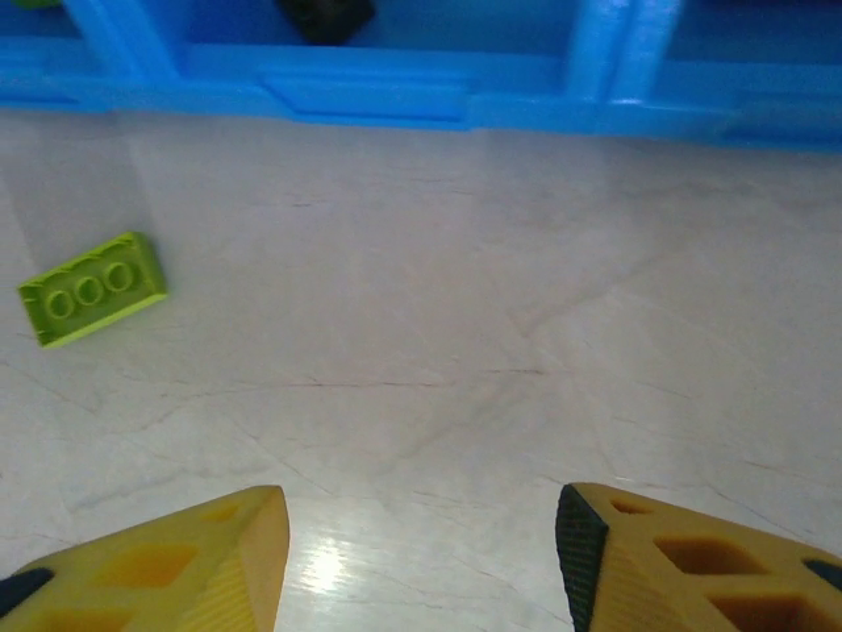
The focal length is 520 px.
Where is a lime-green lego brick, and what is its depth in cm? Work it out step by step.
Location: (115, 279)
Opposite edges: (31, 319), (156, 260)
Size in pixels = √((156 − 31)² + (319 − 260)²) = 138 px
Real size ≈ 6.6 cm
Distance from the camera = focal length × real size / size in pixels = 520 × 6.6 / 138 = 24.9 cm
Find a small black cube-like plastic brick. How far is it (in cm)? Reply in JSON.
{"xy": [329, 23], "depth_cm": 20.3}
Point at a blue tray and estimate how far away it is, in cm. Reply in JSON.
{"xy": [712, 71], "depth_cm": 15.3}
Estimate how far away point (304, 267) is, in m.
0.231
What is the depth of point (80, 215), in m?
0.245
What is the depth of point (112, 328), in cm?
24.5
